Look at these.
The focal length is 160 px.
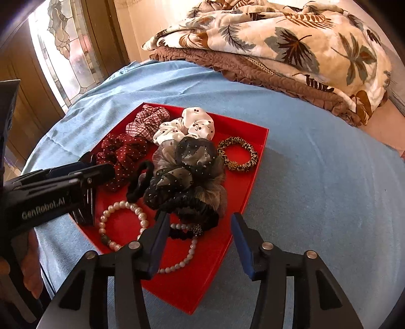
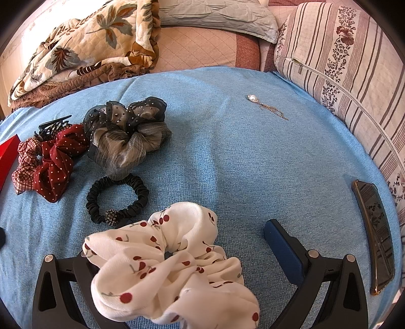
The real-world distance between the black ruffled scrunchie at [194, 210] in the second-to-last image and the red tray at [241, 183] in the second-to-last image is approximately 81 millimetres.
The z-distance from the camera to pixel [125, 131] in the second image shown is 127 millimetres.
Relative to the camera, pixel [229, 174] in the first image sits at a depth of 198 millimetres.
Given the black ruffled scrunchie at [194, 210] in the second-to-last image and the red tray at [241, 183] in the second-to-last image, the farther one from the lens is the red tray.
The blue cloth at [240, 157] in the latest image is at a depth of 152 millimetres.
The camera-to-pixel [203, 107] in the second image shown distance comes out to 211 millimetres.
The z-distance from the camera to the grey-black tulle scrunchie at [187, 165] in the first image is 157 millimetres.
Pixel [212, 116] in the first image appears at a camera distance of 226 millimetres.
